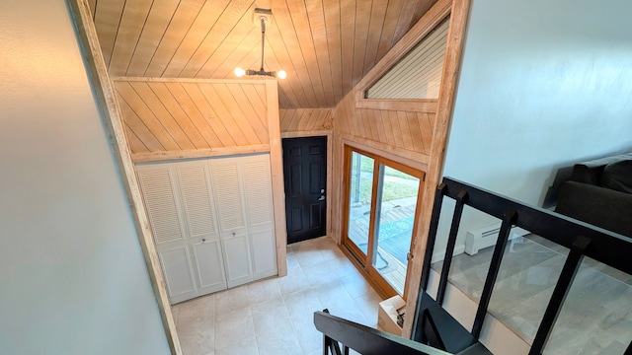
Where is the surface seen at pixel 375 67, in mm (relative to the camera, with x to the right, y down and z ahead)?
(720, -1328, 2805)

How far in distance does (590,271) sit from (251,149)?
3112mm

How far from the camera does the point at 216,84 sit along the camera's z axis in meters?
2.64

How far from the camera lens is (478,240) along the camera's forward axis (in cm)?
191

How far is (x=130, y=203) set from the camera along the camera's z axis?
1.16 meters

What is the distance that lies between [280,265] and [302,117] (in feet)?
7.78

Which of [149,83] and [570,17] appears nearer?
[570,17]

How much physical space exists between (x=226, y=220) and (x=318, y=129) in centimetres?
206

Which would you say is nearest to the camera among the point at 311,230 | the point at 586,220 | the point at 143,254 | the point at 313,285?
the point at 143,254

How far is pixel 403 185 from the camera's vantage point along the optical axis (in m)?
2.84

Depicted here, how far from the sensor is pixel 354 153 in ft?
12.1

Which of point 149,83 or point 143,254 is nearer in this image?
point 143,254

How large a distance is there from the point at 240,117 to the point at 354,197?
7.25 feet

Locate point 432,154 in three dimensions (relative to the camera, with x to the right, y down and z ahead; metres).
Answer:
(0.85, -0.17, 1.70)

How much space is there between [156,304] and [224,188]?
1797mm

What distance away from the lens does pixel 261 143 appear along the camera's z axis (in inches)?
119

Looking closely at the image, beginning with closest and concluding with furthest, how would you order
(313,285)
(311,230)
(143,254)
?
(143,254), (313,285), (311,230)

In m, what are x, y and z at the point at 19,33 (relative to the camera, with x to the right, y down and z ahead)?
(-0.76, -0.37, 0.59)

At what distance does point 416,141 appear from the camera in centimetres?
233

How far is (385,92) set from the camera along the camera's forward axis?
9.14ft

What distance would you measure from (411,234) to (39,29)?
120 inches

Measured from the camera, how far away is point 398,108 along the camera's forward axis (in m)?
2.49
